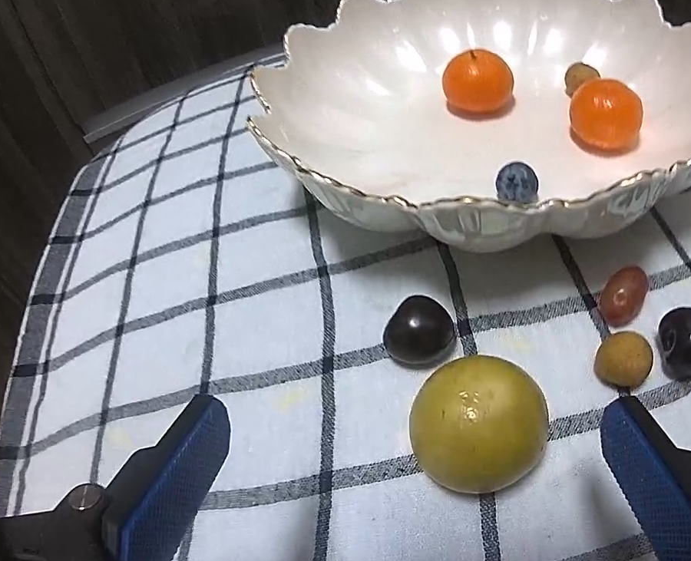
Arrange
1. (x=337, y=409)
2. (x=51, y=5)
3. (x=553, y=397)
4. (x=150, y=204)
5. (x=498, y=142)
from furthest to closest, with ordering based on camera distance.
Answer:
(x=51, y=5), (x=150, y=204), (x=498, y=142), (x=337, y=409), (x=553, y=397)

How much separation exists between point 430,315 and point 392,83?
21.1cm

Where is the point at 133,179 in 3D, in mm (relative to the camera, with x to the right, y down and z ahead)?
(-173, -79, 349)

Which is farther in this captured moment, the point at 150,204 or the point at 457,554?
the point at 150,204

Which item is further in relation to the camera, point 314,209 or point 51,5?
point 51,5

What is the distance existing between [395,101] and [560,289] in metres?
0.189

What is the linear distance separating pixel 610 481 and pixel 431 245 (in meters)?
0.142

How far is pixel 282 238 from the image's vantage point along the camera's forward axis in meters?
0.265

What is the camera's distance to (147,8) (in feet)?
1.669

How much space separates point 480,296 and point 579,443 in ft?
0.269

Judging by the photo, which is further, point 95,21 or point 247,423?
point 95,21

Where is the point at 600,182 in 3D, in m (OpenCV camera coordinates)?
(0.136, -0.053, 0.225)

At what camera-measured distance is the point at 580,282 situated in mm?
199

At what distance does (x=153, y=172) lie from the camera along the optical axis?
0.347m

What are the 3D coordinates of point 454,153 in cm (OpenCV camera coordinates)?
(6.4, -7.6, 26.9)

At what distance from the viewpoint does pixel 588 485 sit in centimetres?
14.3

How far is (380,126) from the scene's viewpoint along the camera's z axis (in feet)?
0.995

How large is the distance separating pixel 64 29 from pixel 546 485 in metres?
0.714

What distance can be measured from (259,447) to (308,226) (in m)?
0.127

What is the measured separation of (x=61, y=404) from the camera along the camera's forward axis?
0.226 metres

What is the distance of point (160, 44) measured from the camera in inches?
21.77

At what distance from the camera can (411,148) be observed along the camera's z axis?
0.281 metres

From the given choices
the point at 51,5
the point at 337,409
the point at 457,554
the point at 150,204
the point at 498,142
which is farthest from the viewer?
the point at 51,5
